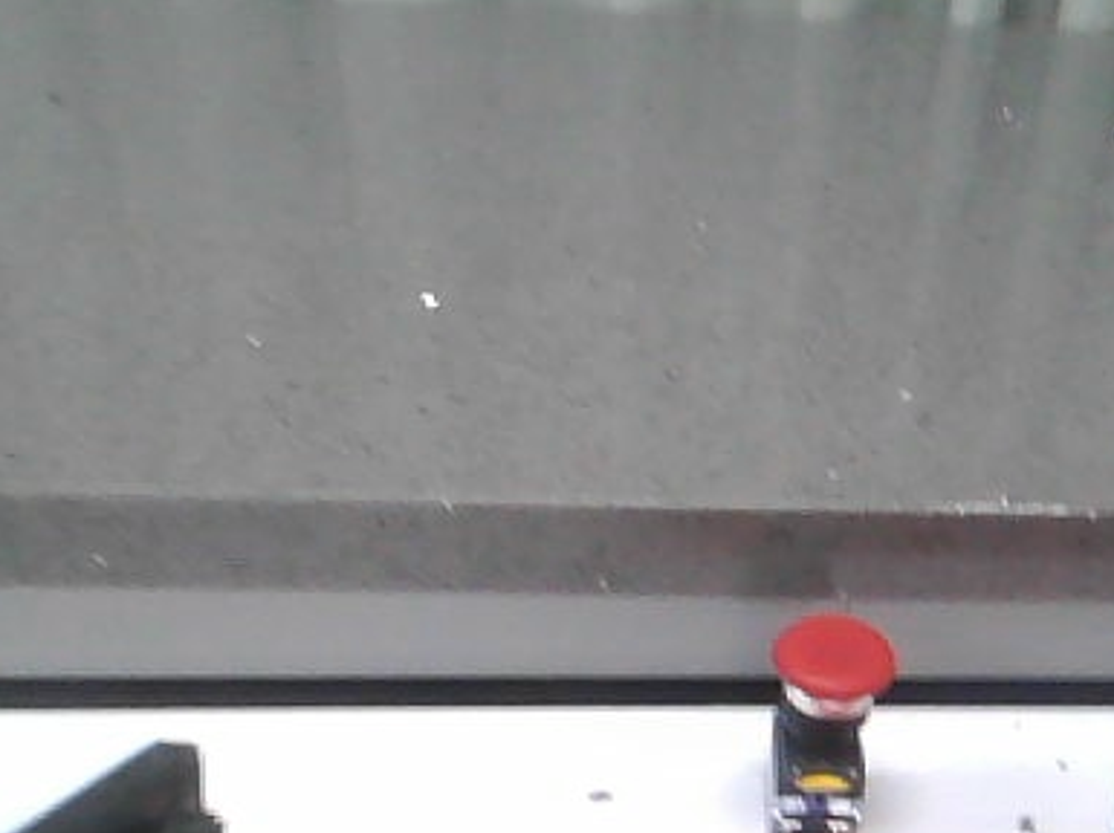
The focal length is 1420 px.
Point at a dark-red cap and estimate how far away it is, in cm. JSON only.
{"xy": [837, 658], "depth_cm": 45.1}
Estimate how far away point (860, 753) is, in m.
0.466
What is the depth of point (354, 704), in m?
0.538
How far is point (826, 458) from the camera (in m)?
0.514
